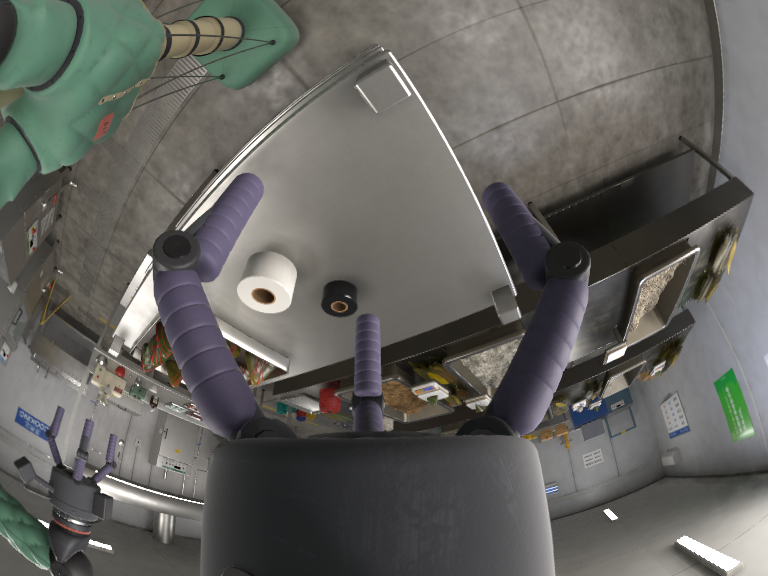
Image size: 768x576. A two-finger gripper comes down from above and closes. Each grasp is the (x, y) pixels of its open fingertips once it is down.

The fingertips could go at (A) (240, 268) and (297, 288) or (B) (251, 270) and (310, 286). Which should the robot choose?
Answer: A

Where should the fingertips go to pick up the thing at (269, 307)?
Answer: [[239, 270], [297, 288]]

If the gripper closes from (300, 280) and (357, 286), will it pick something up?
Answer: No

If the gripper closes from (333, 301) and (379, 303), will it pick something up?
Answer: No

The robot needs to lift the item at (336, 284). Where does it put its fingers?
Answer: [[316, 292], [364, 296]]

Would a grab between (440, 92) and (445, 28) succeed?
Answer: No

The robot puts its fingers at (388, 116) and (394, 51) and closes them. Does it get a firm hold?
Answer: Yes

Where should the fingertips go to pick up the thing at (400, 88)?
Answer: [[354, 99], [410, 69]]

